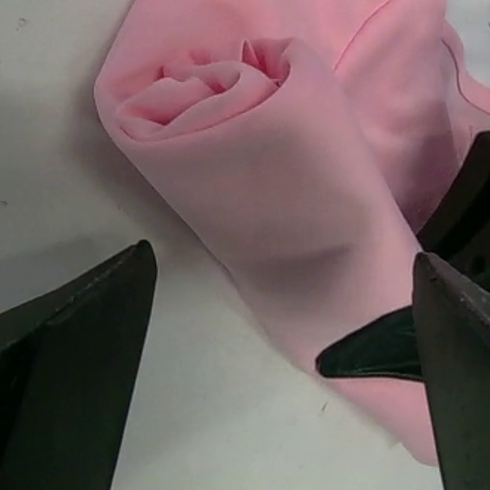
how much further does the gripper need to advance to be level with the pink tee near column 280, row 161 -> Approximately 2.9 centimeters.
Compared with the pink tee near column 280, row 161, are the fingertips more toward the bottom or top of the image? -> Bottom.
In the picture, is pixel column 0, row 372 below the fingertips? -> Yes.
